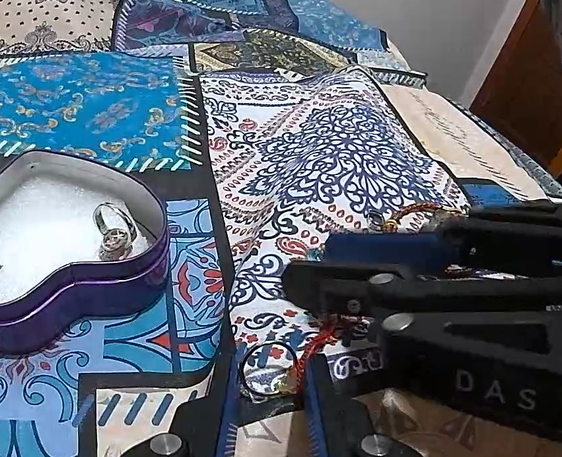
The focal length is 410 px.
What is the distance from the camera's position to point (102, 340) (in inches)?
6.00

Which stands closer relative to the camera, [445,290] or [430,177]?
[445,290]

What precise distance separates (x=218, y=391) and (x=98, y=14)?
592 millimetres

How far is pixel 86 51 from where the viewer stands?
18.06 inches

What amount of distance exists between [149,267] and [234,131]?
0.167m

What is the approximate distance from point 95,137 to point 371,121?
193 millimetres

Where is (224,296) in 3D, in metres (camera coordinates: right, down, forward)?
(-0.026, 0.032, 0.186)

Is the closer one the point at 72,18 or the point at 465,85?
the point at 72,18

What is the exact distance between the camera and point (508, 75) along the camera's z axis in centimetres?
181.9

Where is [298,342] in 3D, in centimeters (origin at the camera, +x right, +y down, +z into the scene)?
(0.6, 3.8, 13.2)

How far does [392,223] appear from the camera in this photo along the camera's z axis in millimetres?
204

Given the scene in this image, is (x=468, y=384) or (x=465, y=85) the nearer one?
(x=468, y=384)

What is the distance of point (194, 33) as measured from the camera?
0.623 meters

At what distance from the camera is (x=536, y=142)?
5.433 feet

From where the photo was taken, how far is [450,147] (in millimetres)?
356

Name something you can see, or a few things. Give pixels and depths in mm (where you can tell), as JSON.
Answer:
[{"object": "silver ring", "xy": [114, 230]}, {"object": "gold ring", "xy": [265, 362]}, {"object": "patchwork bedspread", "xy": [325, 158], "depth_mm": 233}, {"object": "purple heart-shaped tin", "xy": [60, 263]}]

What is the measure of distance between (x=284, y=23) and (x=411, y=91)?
1.134 feet

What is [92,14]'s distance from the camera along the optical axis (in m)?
0.484
